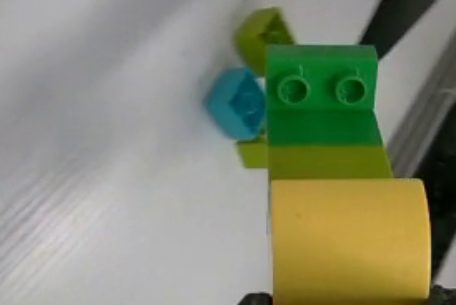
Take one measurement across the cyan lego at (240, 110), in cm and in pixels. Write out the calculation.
True size: about 4.2 cm
Opposite edges: (222, 74), (253, 136)
Apparent size = sqrt((253 - 222)^2 + (136 - 74)^2) = 69 px
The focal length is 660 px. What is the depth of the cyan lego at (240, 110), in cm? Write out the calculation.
Depth = focal length * true size / apparent size = 660 * 4.2 / 69 = 40.2 cm
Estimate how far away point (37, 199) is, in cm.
31.2
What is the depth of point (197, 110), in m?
0.396
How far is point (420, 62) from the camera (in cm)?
64.2
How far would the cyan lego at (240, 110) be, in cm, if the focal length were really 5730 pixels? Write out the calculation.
Depth = focal length * true size / apparent size = 5730 * 4.2 / 69 = 348.8 cm
